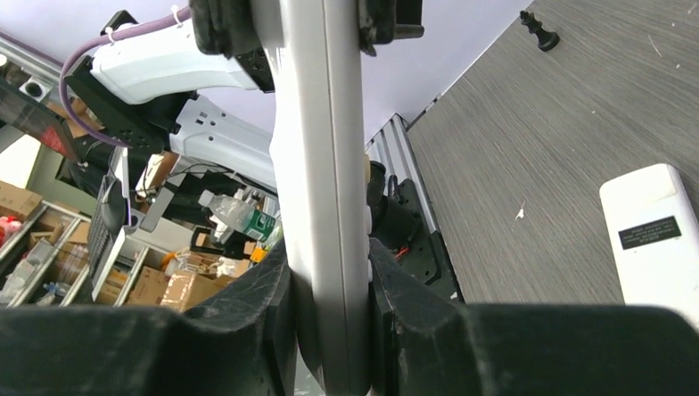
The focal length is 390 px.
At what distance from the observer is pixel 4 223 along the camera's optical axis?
9.816 feet

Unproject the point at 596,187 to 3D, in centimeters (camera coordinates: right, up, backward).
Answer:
(23.1, 1.0, -36.1)

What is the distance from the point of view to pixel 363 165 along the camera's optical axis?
0.084 m

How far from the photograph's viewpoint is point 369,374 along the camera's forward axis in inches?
3.98

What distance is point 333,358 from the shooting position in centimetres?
9.7

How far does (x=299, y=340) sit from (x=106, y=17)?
0.768 metres

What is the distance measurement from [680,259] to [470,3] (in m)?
0.540

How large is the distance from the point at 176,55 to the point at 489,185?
0.368 m

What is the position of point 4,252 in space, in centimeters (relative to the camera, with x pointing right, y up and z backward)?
(-267.4, -42.5, -290.8)

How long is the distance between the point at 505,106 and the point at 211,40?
1.708ft

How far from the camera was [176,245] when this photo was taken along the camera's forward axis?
3325mm

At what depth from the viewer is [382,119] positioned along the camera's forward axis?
31.32 inches

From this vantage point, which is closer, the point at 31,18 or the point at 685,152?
the point at 685,152

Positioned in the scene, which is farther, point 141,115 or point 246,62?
point 141,115

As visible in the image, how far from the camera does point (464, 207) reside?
49.4 centimetres

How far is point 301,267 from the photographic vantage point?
0.305 feet

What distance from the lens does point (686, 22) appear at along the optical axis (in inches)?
14.41

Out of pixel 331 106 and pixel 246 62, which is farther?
pixel 246 62

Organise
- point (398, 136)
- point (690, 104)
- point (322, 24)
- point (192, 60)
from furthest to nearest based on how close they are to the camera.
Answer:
1. point (398, 136)
2. point (690, 104)
3. point (192, 60)
4. point (322, 24)

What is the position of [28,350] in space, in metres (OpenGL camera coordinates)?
(-0.027, -0.013, -0.031)

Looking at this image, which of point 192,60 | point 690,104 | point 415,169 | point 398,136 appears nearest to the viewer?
point 192,60

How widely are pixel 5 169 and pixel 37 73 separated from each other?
335.0 centimetres

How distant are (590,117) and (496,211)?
13.7 centimetres
